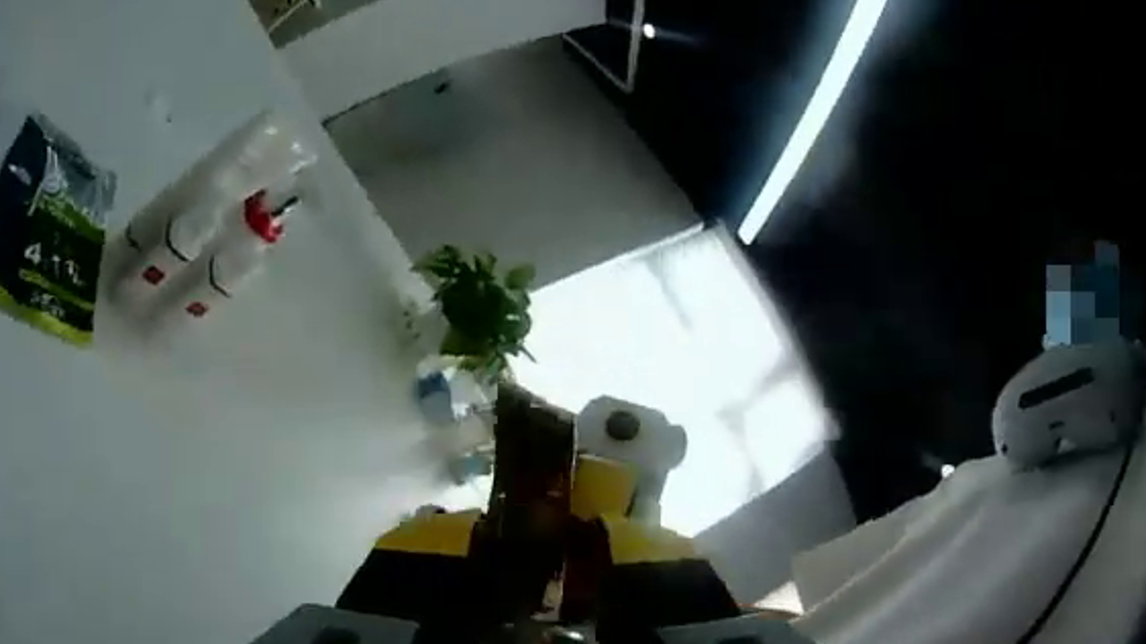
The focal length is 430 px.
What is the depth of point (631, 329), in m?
2.601
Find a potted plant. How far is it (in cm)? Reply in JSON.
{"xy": [482, 306], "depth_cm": 108.3}
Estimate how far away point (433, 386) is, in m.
1.043
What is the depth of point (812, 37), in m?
1.589
